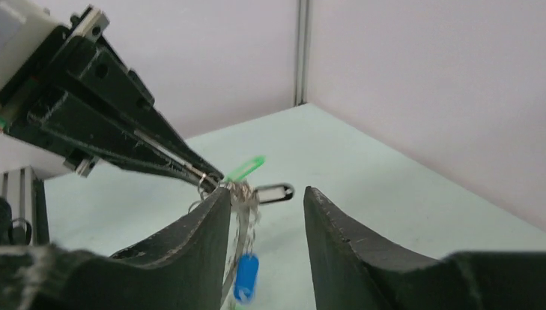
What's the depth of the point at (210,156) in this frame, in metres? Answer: 0.735 m
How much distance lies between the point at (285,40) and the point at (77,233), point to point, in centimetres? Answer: 69.5 cm
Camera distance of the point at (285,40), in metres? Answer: 0.911 m
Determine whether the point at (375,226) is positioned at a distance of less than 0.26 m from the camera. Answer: no
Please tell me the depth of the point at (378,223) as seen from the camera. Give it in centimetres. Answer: 56.1 cm
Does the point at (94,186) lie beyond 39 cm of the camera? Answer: yes
